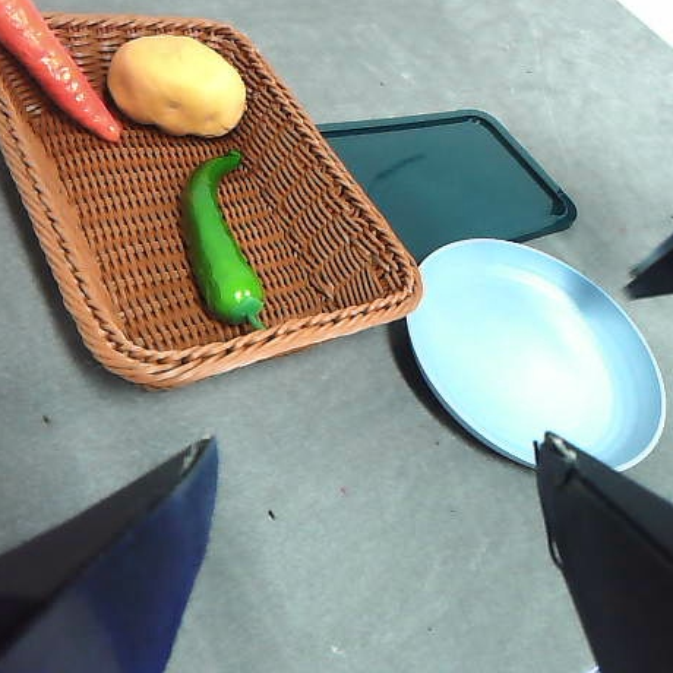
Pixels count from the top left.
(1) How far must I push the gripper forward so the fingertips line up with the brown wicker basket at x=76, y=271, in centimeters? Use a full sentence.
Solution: The approach-axis offset between the TCP and the brown wicker basket at x=76, y=271 is 19.8 centimeters.
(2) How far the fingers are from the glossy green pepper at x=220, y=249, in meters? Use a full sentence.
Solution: Measured from the fingertips, the glossy green pepper at x=220, y=249 is 0.284 meters away.
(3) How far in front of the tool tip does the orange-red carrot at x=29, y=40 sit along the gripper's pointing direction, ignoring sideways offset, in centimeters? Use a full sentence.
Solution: The approach-axis offset between the TCP and the orange-red carrot at x=29, y=40 is 32.2 centimeters.
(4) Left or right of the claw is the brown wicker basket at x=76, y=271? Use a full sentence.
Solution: Relative to the end effector, the brown wicker basket at x=76, y=271 falls on the left.
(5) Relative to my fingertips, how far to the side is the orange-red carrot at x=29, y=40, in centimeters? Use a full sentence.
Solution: Centering the tool tip on the orange-red carrot at x=29, y=40 calls for a sideways translation of 21.1 centimeters to the left.
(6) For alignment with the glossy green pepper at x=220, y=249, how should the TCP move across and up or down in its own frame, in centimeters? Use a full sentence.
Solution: The sideways and vertical offset from the gripper's axis to the glossy green pepper at x=220, y=249 is 9.4 centimeters to the left and 2.5 centimeters down.
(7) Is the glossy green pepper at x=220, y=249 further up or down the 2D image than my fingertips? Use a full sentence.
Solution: In the 2D image, the glossy green pepper at x=220, y=249 appears further up.
